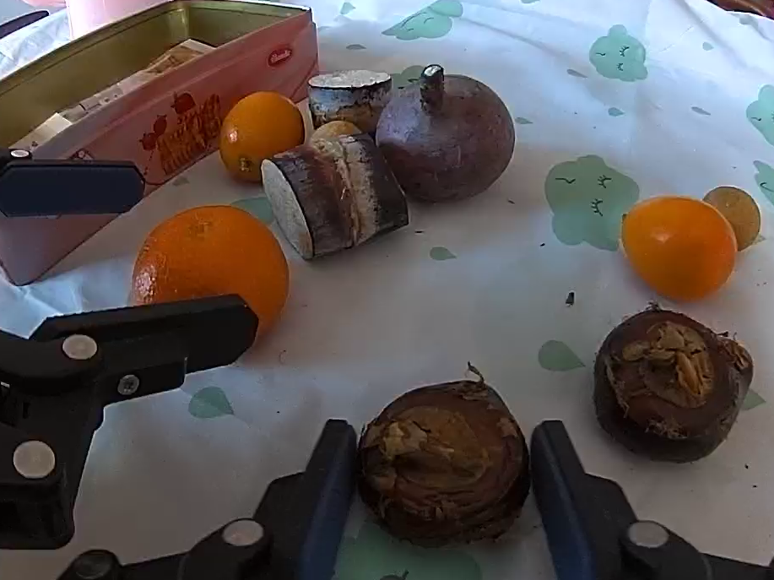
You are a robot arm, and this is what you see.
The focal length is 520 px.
Edge to edge, the dark brown wrinkled fruit at (x=445, y=452) spans 4 cm.
In the real scene, the dark brown wrinkled fruit at (x=445, y=452) and the orange at (x=679, y=246) are separated by 10 cm, point to point.
